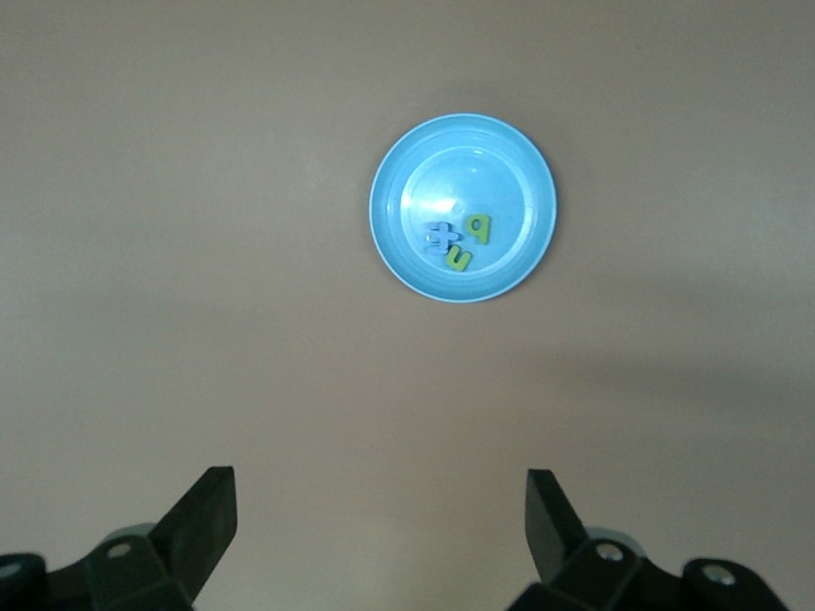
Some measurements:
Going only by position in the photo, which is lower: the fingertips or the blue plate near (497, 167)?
the fingertips
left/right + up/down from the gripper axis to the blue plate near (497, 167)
right 10.1cm; up 18.3cm
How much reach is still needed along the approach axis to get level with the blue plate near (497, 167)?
38.2cm
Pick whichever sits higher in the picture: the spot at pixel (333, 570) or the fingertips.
the fingertips
